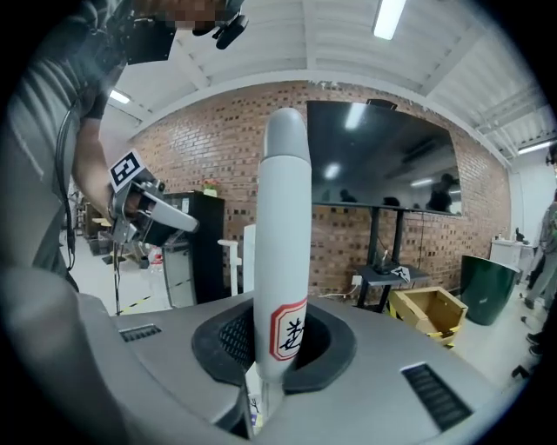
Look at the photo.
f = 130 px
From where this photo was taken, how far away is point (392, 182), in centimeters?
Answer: 64.8 centimeters.
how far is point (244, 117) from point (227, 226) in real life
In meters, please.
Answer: 1.226 meters.
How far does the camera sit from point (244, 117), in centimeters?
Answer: 123.7 centimeters.
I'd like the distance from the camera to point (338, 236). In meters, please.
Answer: 1.109 meters.
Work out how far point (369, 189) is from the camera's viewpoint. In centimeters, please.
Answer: 68.2 centimeters.
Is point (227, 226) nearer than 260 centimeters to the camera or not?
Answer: Yes.
